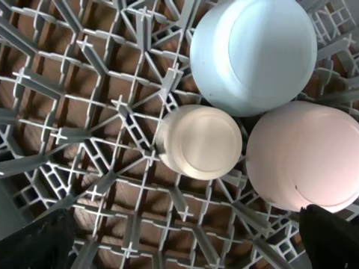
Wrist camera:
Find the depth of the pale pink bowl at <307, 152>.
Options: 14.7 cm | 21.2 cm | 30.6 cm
21.2 cm
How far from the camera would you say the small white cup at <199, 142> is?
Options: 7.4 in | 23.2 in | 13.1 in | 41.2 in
7.4 in
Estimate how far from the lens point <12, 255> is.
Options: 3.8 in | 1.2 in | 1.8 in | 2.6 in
2.6 in
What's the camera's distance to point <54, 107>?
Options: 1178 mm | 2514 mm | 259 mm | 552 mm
259 mm
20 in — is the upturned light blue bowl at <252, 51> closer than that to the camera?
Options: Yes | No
Yes
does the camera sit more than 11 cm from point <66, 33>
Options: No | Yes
Yes
